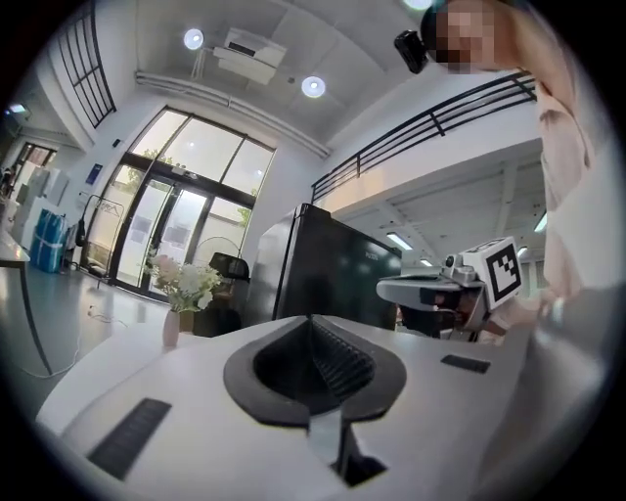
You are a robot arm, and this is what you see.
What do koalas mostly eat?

Koalas mostly eat eucalyptus leaves.

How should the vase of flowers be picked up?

Hold the vase gently around its body and keep it upright so the flowers aren't crushed.

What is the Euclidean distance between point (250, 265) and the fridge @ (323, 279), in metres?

3.07 meters.

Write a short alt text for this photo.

Fisheye view of a bright indoor workspace

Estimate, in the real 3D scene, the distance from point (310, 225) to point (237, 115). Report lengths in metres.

4.85 meters.

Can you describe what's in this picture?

A fisheye view shows a bright room with tall glass doors, a vase of pale flowers, a large dark cabinet-like appliance, a device with a black-and-white square marker, and a person at the right whose face is blurred.

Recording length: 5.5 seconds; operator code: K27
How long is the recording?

5.5 seconds

